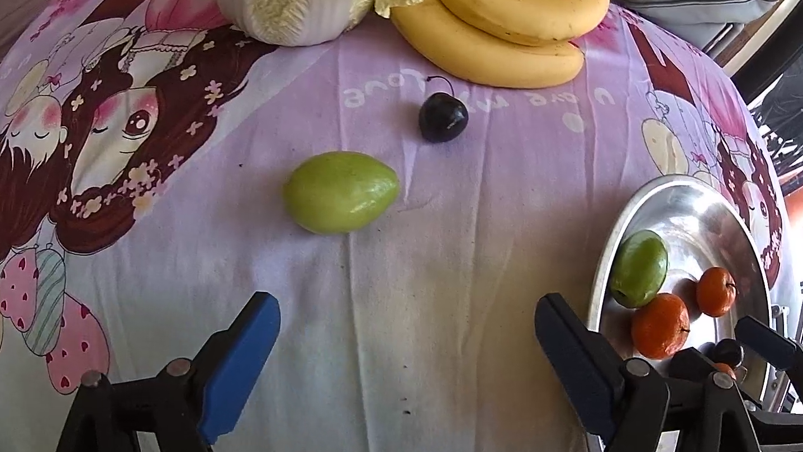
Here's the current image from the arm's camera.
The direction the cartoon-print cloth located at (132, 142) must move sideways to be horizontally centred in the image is right.
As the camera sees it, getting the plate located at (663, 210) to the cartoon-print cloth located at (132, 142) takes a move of 0.360 m left, 0.045 m up and 0.021 m back.
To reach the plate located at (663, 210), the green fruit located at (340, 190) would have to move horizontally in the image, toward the right.
